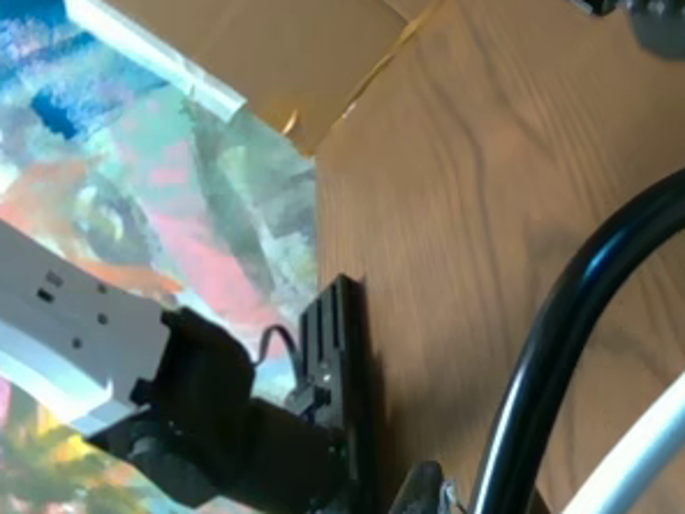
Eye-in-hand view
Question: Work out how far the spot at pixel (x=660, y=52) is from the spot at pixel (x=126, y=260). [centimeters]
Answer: Close to 103.8 cm.

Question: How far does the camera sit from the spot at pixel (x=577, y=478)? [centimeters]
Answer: I'd estimate 34.2 cm.

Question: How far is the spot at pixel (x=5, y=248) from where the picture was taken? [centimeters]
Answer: About 38.3 cm from the camera.

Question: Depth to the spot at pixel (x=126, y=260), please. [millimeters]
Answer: Roughly 1108 mm.

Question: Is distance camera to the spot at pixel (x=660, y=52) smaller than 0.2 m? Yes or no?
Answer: Yes.

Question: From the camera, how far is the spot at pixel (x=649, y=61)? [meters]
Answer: It's 0.465 m away.

